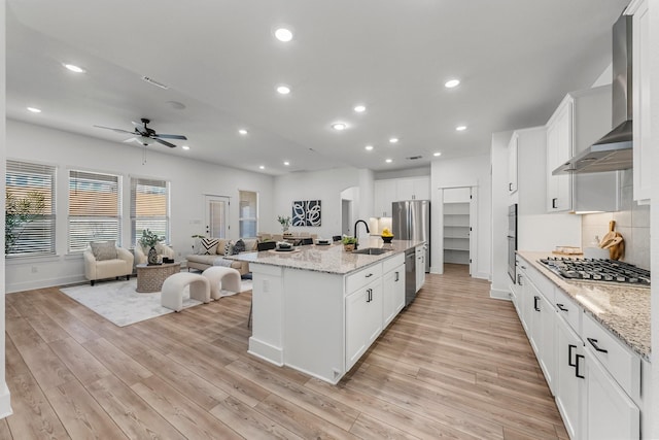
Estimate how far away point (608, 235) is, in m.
2.23
